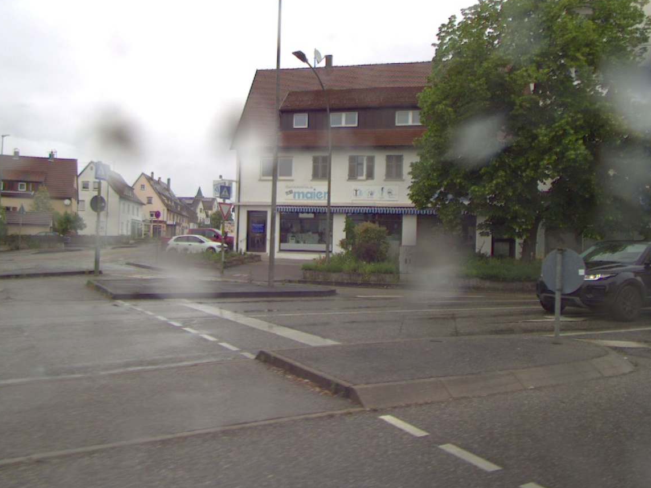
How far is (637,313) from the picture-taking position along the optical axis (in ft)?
40.6

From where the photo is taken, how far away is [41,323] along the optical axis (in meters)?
8.25

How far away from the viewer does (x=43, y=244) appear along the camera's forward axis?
45215 millimetres

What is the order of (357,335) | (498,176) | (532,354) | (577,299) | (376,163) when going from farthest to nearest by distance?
(376,163) > (498,176) > (577,299) > (357,335) > (532,354)

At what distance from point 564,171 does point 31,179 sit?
180ft

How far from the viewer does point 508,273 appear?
21.6m

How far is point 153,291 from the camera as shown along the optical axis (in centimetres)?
1289

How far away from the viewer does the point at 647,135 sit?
21537 mm

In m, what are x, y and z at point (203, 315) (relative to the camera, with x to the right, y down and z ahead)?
(-2.16, 1.21, 9.68)

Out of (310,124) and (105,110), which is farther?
(310,124)

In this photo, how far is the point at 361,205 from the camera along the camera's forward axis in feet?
109

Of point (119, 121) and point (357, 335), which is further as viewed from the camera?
point (119, 121)

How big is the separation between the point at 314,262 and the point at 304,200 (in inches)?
452

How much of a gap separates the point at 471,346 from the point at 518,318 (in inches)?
166

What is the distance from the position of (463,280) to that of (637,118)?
8250 mm

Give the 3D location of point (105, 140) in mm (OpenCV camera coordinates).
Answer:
(-7983, -3593, 19508)

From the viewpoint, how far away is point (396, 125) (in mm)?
33712

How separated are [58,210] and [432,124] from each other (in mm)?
47392

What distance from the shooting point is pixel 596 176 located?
23.5m

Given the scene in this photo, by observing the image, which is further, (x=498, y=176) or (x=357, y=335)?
(x=498, y=176)

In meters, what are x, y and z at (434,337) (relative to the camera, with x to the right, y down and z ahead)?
(1.38, 1.16, 7.47)

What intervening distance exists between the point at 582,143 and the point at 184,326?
20295 mm

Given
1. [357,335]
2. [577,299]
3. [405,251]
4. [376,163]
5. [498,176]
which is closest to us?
[357,335]
